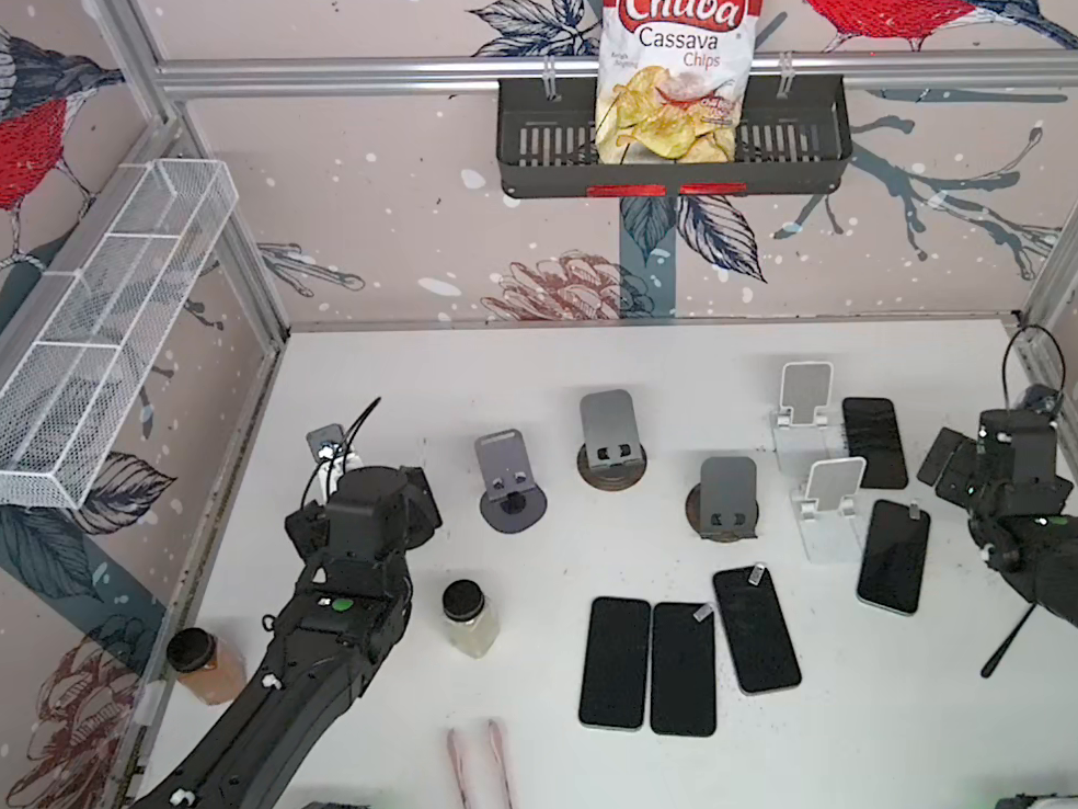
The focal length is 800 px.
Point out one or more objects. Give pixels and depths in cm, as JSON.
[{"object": "grey round phone stand", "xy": [515, 501], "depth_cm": 102.0}, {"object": "black phone with teal edge", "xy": [891, 576], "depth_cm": 111.8}, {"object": "pink chopstick", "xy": [505, 790], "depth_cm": 79.2}, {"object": "red Chuba cassava chips bag", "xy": [671, 84], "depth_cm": 87.4}]
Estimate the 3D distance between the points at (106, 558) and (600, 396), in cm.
58.9
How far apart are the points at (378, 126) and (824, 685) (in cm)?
86.4
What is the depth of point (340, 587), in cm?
65.5
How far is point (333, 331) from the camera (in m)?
1.260
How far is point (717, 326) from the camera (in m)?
1.260
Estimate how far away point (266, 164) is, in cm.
107.4
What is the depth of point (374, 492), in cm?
64.6
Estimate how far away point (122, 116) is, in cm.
94.0
